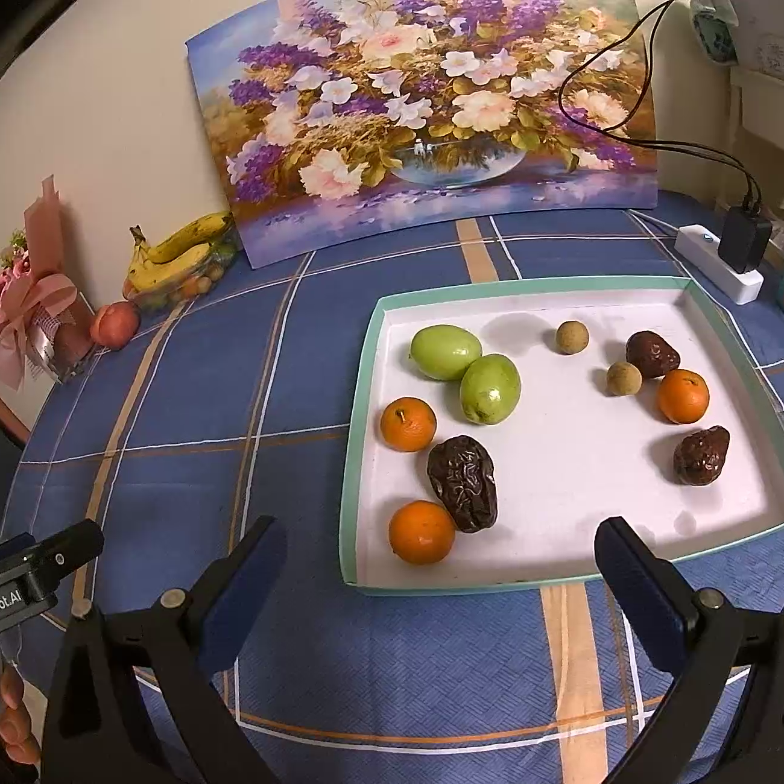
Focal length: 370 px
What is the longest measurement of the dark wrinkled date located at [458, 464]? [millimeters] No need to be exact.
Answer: roughly 53 millimeters
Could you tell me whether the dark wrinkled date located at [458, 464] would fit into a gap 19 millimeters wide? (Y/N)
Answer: N
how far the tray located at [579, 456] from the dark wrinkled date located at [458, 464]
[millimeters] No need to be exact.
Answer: roughly 82 millimeters
